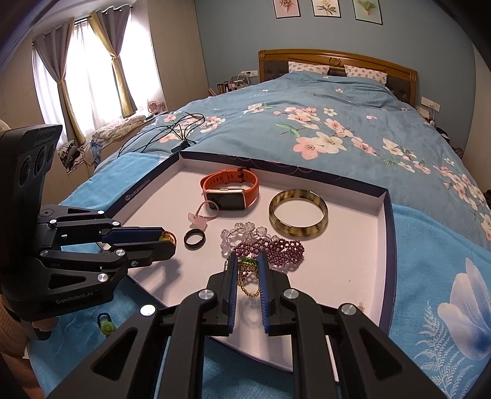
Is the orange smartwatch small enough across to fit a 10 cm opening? yes
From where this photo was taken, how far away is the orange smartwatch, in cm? It's roughly 19.7 cm from the lens.
